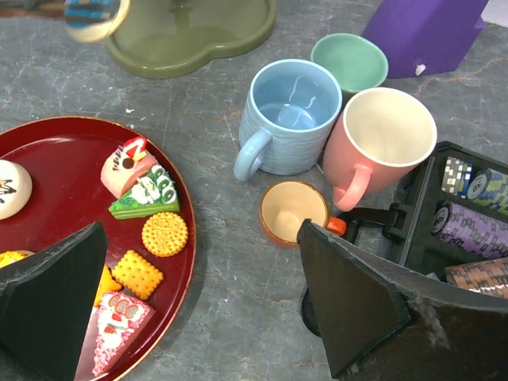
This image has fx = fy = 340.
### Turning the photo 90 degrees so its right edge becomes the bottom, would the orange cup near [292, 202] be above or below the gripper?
Below

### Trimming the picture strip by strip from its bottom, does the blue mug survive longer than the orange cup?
Yes

